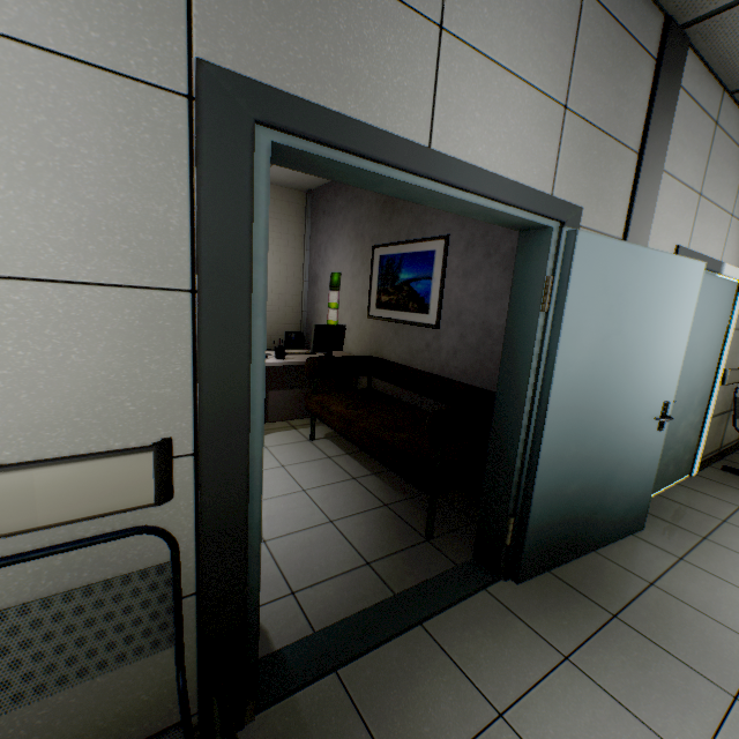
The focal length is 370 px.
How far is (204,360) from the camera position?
3.51ft

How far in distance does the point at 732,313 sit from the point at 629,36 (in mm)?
3154

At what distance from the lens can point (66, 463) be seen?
92 centimetres

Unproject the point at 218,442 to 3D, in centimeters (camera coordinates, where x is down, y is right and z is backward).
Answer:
(23, -47, -114)

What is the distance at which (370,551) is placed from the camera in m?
2.45

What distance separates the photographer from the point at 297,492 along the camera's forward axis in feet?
10.2

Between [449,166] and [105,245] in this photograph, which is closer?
[105,245]

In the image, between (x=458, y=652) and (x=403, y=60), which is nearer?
(x=403, y=60)

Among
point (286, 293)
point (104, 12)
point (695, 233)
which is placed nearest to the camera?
point (104, 12)

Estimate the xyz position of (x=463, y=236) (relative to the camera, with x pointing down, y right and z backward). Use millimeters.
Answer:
(-1221, 862, -3383)

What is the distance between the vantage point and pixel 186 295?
1.04m

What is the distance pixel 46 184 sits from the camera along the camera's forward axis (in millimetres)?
838

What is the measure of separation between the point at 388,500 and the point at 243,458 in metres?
2.14

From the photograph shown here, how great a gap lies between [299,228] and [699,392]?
5745mm

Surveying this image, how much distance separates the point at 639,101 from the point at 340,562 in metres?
3.23

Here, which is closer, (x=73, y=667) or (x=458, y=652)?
(x=73, y=667)

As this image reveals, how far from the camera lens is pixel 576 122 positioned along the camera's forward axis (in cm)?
183

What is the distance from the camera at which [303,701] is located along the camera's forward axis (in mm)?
1514

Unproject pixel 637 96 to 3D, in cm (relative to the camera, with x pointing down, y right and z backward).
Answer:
(-153, 151, -207)

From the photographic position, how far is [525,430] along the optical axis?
6.92 feet

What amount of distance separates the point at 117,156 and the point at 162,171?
0.10 m

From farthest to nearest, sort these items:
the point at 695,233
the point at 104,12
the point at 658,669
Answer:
1. the point at 695,233
2. the point at 658,669
3. the point at 104,12

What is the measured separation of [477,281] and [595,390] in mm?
1463
